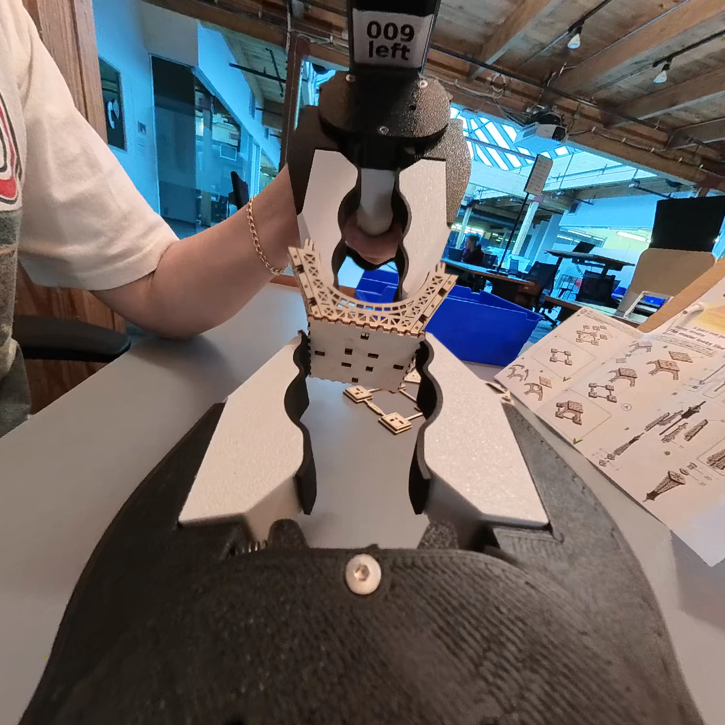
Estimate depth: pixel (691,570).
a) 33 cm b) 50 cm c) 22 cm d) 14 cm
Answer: c
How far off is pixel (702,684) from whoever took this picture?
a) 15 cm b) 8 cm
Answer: a
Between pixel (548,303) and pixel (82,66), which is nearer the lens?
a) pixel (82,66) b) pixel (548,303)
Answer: a
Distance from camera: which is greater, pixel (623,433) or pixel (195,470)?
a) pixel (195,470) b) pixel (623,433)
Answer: b
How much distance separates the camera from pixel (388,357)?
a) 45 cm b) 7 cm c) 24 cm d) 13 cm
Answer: d
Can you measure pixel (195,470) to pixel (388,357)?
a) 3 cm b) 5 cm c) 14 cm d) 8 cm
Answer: d
